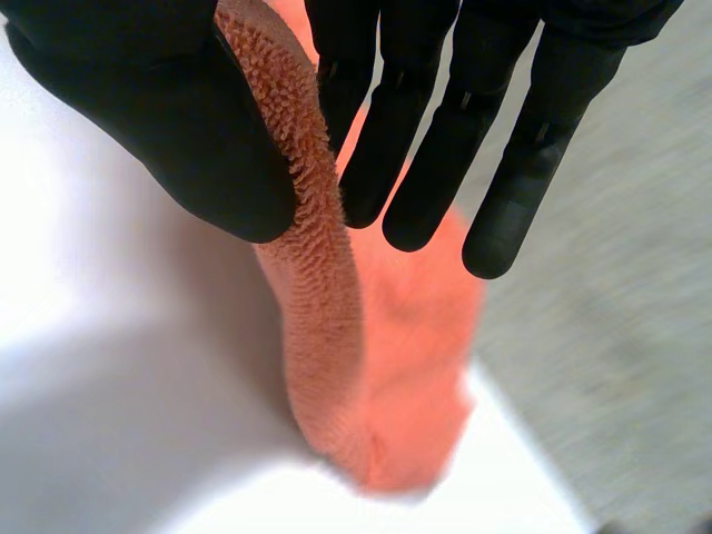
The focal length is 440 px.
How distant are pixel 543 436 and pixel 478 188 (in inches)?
12.97

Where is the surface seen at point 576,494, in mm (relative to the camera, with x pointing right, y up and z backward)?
(279, -288, -540)

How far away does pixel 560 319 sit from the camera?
1.779 ft

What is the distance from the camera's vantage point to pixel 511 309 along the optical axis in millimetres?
566

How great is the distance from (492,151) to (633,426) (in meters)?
0.376

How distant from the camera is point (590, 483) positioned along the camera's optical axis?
535mm

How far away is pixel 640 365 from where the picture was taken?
0.507 metres

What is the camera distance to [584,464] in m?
0.535

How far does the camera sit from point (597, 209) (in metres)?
0.521

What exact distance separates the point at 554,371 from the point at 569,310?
0.255ft

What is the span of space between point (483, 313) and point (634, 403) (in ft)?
0.654

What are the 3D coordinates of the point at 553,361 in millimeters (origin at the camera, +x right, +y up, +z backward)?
(252, -122, -546)

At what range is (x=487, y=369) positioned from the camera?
576 millimetres

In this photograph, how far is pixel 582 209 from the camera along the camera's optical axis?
1.734 feet
